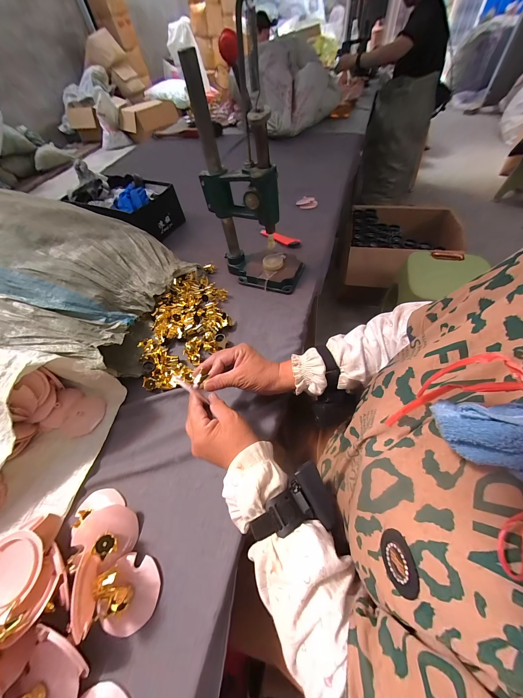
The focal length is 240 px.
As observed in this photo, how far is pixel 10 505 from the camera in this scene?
1.274 ft

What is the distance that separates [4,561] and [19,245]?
0.589 meters

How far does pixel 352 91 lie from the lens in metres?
1.230

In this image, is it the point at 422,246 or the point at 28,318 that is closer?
the point at 28,318

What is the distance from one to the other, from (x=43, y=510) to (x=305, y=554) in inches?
16.33

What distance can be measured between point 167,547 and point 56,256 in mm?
645

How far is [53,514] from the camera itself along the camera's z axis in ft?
1.228

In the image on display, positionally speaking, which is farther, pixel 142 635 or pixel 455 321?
pixel 142 635

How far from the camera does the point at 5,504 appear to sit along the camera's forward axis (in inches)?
15.35

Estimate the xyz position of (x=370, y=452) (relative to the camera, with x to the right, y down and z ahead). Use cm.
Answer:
(11.6, 11.0, 25.7)

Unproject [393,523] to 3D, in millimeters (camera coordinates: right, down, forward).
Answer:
(105, 139, 193)

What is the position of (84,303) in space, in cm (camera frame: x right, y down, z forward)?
(-37.6, -9.6, 51.5)

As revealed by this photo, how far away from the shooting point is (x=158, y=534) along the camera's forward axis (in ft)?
1.154

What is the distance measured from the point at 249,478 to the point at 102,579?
216 millimetres

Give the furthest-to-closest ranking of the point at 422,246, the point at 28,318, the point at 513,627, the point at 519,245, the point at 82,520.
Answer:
1. the point at 519,245
2. the point at 422,246
3. the point at 28,318
4. the point at 82,520
5. the point at 513,627

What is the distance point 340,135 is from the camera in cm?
111.7

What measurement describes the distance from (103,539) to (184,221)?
0.920m

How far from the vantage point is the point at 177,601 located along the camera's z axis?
0.306m

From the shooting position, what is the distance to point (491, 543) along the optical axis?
0.471 feet

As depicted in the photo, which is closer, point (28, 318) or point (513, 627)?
point (513, 627)

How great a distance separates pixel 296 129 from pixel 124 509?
1.548m

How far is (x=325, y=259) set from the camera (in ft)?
2.220

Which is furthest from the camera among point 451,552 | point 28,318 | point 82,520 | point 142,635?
point 28,318
